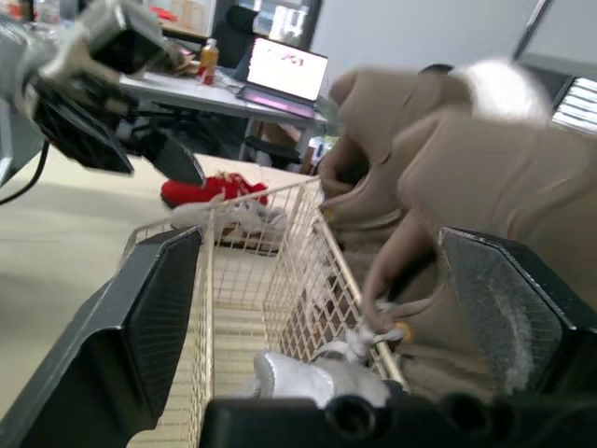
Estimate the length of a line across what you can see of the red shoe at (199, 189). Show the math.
Actual span ≈ 13.0 cm
Endpoints: (161, 196), (248, 182)
Span in the image = sqrt((248 - 161)^2 + (196 - 182)^2) = 88 px
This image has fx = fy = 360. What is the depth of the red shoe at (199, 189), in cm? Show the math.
Distance from the camera = focal length * actual span / span in the image = 360 * 13.0 / 88 = 53.2 cm
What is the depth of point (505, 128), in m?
0.123
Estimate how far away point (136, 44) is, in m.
0.261
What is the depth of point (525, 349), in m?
0.069
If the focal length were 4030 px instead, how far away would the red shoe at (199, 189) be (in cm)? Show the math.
Distance from the camera = focal length * actual span / span in the image = 4030 * 13.0 / 88 = 595.3 cm
